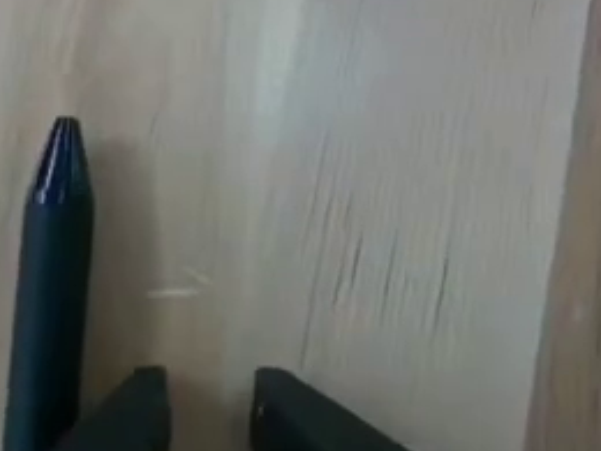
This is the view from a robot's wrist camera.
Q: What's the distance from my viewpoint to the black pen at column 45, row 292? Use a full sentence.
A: The black pen at column 45, row 292 sits 8.6 cm from the camera.
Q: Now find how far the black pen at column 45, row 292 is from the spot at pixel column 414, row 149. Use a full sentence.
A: distance from the spot at pixel column 414, row 149 to the black pen at column 45, row 292 is roughly 5.3 cm
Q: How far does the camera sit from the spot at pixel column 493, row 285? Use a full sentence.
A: The spot at pixel column 493, row 285 sits 10.7 cm from the camera.
